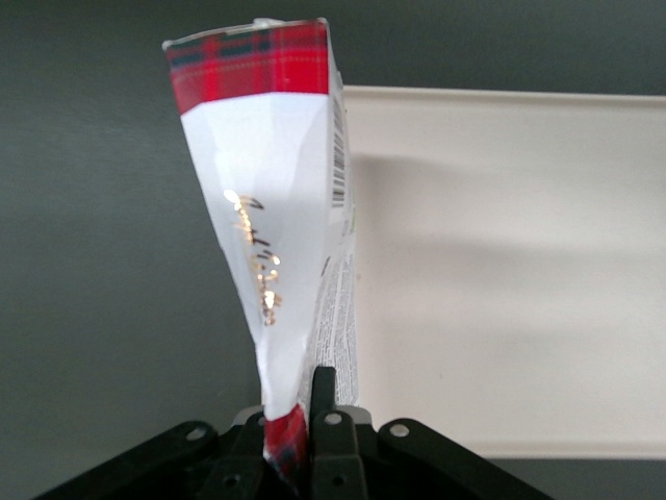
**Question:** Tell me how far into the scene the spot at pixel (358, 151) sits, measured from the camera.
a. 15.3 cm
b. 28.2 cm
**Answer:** b. 28.2 cm

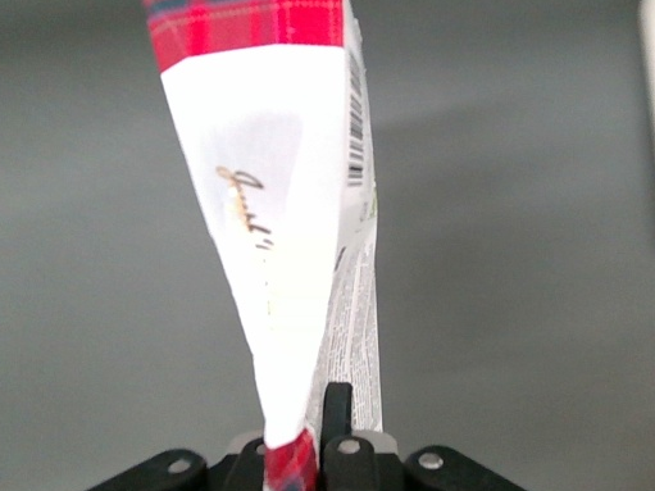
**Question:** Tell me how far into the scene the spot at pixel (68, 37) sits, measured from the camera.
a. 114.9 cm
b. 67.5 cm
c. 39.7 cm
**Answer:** c. 39.7 cm

